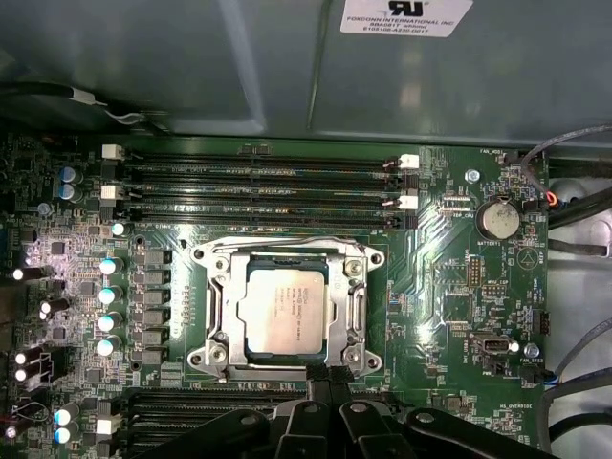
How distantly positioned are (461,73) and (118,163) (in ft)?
0.519

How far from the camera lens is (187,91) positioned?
15.5cm

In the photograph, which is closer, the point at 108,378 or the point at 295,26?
the point at 295,26

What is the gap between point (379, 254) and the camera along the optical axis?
20.3 centimetres

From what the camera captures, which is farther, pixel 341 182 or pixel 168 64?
pixel 341 182

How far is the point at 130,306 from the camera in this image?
199 mm

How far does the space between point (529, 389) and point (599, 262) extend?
0.088 meters

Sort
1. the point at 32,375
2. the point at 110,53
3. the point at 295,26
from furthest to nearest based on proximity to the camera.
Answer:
the point at 32,375
the point at 110,53
the point at 295,26

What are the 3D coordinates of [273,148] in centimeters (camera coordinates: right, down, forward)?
(-1.7, -4.6, 20.3)

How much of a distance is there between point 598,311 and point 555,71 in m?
0.168

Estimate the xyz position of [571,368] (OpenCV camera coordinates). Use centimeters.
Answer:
(15.7, 7.9, 22.1)

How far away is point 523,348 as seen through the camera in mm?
206

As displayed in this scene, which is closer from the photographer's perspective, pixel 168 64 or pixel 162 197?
pixel 168 64

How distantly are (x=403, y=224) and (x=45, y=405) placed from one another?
20.9 centimetres

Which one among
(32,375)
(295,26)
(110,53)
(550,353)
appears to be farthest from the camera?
(550,353)

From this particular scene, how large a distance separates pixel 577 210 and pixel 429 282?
9.8 cm

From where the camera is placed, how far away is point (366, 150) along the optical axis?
20.2 centimetres

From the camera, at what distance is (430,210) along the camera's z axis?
0.205 m

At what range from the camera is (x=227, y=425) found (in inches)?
3.94

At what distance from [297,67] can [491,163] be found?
135mm

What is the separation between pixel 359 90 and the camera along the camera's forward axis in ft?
0.466

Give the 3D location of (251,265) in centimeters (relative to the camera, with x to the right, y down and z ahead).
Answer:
(-2.8, 1.6, 19.7)

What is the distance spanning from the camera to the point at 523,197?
20.7 centimetres
